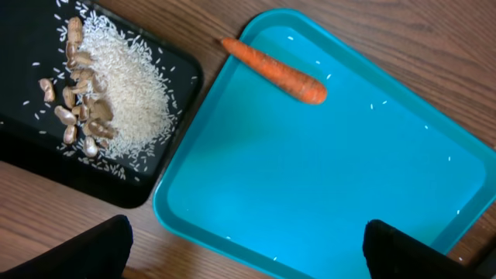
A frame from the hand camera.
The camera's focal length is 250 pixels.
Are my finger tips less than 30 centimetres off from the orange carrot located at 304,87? Yes
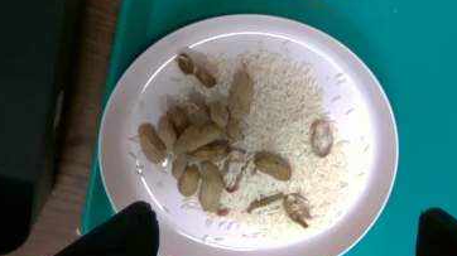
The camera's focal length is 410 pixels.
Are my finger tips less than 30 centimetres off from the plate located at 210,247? Yes
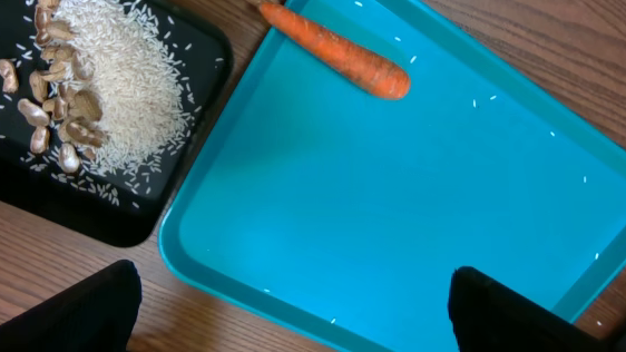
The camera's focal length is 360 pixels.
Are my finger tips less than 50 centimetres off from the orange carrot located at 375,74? Yes
